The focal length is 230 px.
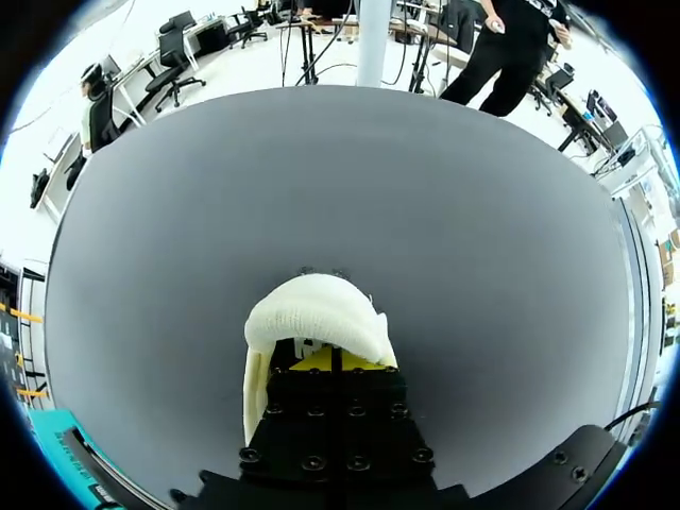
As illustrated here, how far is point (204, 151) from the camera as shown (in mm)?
242

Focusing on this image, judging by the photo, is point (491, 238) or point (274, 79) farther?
point (274, 79)

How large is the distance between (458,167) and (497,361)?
0.223 meters

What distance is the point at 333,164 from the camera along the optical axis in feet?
0.743

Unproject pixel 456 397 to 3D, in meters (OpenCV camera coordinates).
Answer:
(0.106, 0.122, 0.152)

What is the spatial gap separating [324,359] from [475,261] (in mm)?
178

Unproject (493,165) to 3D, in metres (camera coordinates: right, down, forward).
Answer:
(0.214, -0.132, 0.234)

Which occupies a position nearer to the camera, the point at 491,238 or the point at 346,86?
the point at 491,238

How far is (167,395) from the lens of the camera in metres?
0.149

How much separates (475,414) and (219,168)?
0.387 meters

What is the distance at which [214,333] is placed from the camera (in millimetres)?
172

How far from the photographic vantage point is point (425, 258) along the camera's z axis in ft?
0.632

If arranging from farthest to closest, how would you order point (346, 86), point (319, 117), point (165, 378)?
1. point (346, 86)
2. point (319, 117)
3. point (165, 378)

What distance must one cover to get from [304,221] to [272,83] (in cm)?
212.6

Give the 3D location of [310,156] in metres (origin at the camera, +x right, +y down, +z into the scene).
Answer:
(-0.030, -0.116, 0.231)

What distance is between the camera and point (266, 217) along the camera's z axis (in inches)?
8.14

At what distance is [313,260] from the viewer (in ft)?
0.632

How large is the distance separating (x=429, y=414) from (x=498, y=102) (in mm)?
1504

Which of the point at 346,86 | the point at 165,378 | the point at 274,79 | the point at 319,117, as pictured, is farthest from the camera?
the point at 274,79

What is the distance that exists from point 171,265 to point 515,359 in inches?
14.73

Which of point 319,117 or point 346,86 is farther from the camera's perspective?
point 346,86

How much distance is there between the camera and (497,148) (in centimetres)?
24.6

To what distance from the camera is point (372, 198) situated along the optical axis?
0.212 metres
